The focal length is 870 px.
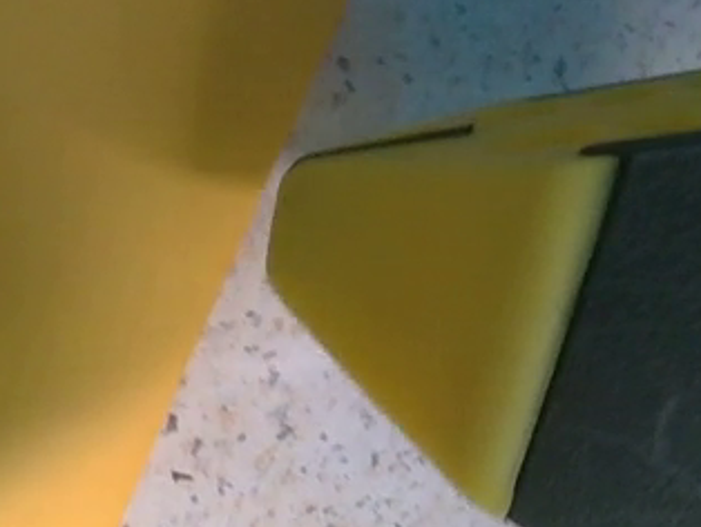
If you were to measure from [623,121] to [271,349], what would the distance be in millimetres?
72

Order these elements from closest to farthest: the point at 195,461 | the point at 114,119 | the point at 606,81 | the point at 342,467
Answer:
the point at 114,119 → the point at 195,461 → the point at 342,467 → the point at 606,81

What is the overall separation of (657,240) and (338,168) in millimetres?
33

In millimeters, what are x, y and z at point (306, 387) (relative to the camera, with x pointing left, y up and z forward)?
(8, -21, 149)

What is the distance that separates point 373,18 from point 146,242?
1.97 inches

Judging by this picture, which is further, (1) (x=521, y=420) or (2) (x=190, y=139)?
(2) (x=190, y=139)

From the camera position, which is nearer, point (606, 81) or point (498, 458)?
point (498, 458)

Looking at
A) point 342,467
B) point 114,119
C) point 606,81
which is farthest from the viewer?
point 606,81

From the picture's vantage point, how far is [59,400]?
0.115 meters

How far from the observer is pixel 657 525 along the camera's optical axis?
81 millimetres

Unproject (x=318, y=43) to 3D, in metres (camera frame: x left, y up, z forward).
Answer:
(0.005, 0.032, 0.130)

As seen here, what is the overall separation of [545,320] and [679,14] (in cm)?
14.6

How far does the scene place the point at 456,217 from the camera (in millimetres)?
81

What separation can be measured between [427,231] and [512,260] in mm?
10

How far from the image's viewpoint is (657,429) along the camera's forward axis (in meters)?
0.078

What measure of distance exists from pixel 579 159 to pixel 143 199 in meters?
0.064

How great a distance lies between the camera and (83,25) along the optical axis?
0.343ft

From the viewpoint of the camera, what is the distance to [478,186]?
0.258ft

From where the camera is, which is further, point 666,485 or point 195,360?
point 195,360

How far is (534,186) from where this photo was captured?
74mm

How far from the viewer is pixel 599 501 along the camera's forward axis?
0.266 ft

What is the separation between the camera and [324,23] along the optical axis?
130 mm

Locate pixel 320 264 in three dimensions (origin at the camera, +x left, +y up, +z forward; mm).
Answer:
(3, 0, 95)
